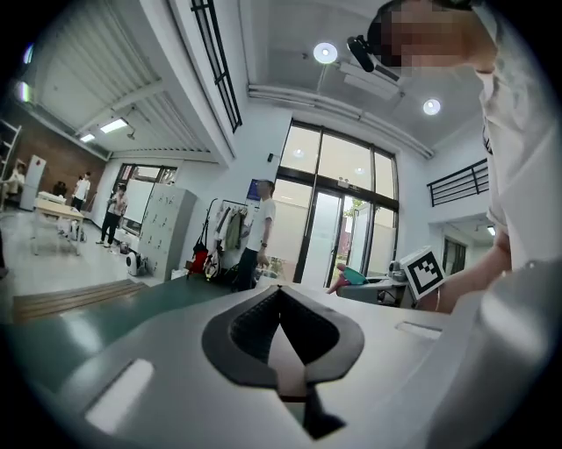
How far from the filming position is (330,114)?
9.749ft

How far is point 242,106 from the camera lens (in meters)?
2.731

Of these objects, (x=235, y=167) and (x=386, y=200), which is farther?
(x=386, y=200)

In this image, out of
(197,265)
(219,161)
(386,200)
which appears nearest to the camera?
(197,265)

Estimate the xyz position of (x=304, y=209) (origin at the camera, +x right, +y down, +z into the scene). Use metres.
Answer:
(0.501, -0.283, 2.940)

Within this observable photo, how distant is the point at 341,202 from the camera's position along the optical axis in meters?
2.990

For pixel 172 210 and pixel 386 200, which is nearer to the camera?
pixel 172 210

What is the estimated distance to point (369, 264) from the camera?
9.243 ft

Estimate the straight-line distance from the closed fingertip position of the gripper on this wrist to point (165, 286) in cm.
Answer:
224.6

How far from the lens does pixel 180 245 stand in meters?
2.285

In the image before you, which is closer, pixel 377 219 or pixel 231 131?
pixel 231 131

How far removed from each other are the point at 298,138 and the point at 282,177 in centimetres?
130.0

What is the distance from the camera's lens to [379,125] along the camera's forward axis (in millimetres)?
2779

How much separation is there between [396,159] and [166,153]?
21.841ft

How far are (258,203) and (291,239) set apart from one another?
1.034 m

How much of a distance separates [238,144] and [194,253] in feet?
8.265

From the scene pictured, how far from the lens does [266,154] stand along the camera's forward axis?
9.006 ft

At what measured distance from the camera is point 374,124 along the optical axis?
9.278 ft

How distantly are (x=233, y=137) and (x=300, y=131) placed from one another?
76.91 inches

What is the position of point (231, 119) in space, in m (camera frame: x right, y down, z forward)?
(-1.099, -2.234, 2.384)

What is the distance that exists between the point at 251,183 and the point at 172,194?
1.567 metres

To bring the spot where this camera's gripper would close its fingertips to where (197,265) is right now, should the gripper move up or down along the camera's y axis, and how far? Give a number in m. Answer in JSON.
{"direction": "down", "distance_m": 0.699}

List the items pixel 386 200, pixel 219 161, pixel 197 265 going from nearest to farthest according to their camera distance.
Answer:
pixel 197 265 → pixel 219 161 → pixel 386 200

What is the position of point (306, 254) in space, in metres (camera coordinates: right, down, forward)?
(0.519, 0.711, 2.784)

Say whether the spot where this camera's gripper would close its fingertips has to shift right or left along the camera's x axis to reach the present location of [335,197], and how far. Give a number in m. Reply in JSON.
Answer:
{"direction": "right", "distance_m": 1.283}

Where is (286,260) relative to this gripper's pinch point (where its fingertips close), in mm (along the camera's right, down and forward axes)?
(96, 768, 2670)

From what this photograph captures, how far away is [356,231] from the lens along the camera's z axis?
317.6 centimetres
